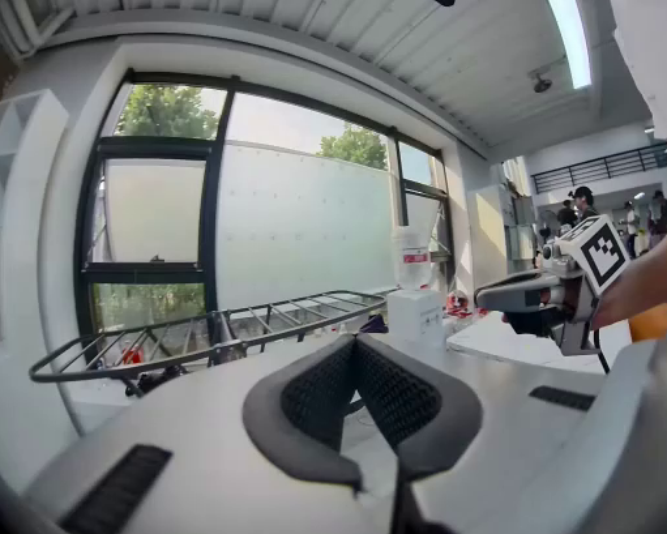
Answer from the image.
Looking through the camera, the spot at (354, 269) is about one hundred seventy-two centimetres away.
Checking the spot at (216, 172) against the spot at (346, 187), the farther from the camera turns out to be the spot at (346, 187).
As for the spot at (381, 166) and the spot at (242, 345), the farther away is the spot at (381, 166).
The distance of the spot at (381, 166) from the spot at (346, 187) is about fifty-five centimetres.
